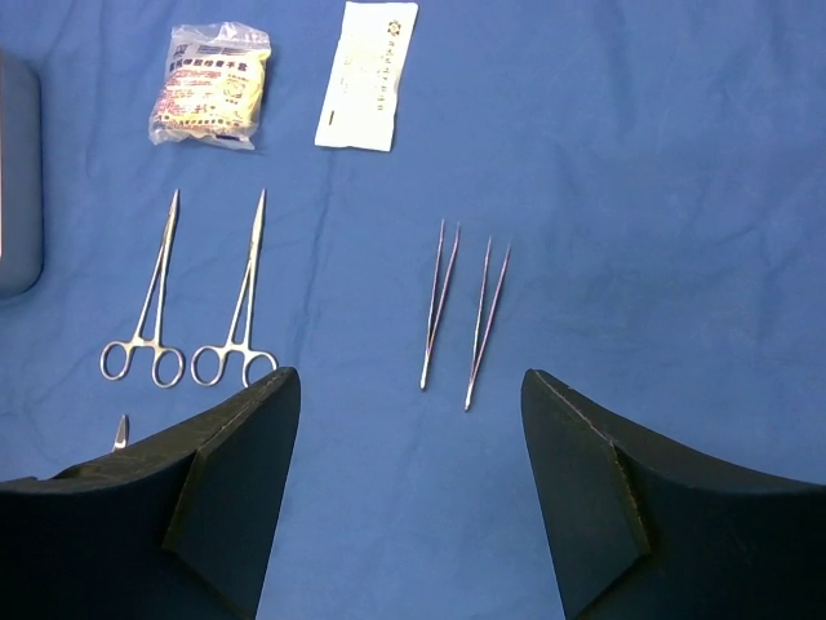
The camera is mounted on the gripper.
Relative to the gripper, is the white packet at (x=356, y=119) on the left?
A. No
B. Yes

B

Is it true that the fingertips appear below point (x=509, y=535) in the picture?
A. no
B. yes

A

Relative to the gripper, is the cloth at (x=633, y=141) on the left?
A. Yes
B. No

B

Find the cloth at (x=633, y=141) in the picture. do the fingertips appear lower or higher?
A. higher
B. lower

B

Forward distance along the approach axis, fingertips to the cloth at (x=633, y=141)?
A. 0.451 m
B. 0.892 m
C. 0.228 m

C

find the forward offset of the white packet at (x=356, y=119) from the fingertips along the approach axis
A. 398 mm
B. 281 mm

B

